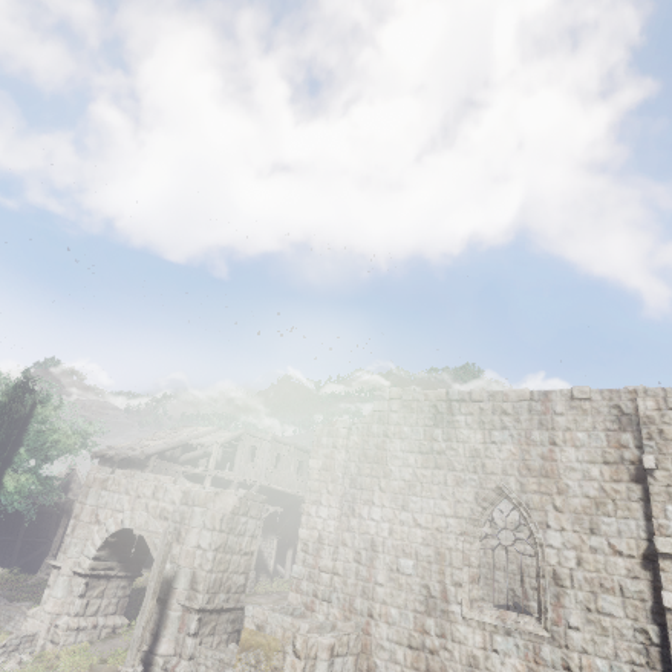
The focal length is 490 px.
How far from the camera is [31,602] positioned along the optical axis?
76.1 feet

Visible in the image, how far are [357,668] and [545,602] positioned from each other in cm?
541

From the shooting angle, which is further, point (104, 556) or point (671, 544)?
point (104, 556)

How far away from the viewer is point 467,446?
587 inches

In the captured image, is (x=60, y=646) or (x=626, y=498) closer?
(x=626, y=498)

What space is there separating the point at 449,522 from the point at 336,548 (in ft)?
12.0

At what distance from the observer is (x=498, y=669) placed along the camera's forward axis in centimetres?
1249

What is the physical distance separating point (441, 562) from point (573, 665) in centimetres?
355

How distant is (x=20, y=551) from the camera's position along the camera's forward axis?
39281mm

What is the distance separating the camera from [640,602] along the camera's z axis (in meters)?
11.6

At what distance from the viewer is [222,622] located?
1768 cm

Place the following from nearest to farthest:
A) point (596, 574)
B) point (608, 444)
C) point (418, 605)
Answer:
1. point (596, 574)
2. point (608, 444)
3. point (418, 605)

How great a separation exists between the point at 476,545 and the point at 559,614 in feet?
7.92

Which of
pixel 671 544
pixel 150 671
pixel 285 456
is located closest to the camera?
pixel 671 544

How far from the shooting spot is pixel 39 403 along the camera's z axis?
34.9 metres

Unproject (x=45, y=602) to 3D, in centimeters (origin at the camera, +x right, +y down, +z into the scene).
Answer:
(-1125, 1029, 1943)

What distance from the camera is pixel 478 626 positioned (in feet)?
42.9

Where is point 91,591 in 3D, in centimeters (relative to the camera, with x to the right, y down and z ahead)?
(-942, 982, 1934)

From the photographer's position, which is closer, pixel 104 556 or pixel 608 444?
pixel 608 444

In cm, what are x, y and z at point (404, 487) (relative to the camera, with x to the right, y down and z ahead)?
(208, 462, 1537)

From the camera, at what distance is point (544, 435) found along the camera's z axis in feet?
45.6

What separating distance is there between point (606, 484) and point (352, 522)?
7.24 metres

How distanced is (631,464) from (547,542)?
286 centimetres
